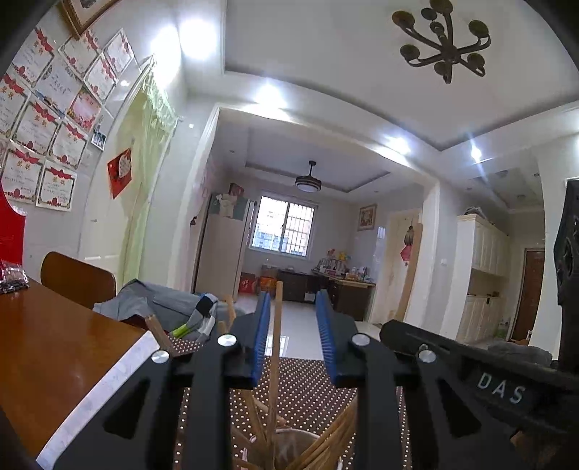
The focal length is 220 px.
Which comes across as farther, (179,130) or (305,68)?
(179,130)

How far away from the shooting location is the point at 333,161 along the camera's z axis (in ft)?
11.35

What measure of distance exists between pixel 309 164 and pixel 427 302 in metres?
2.91

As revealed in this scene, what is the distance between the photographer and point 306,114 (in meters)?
2.14

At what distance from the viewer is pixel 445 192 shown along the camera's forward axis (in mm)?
2570

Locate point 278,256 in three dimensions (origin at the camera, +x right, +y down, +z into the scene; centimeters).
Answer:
(-27.6, 31.7, 474.7)

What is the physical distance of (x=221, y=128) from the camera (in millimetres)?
2749

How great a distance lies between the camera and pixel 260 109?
207.0 cm

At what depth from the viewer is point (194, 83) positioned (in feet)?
5.63

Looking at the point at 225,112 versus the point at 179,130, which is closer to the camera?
the point at 179,130

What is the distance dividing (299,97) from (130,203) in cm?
187.8

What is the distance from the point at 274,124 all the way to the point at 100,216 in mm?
1940

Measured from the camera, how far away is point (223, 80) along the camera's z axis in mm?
1699

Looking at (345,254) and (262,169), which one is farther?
(345,254)

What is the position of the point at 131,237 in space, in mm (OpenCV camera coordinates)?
(-1445, -39, 1645)

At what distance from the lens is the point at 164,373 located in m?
0.06

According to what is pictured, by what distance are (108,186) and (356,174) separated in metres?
3.63

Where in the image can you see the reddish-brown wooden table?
(54,344)
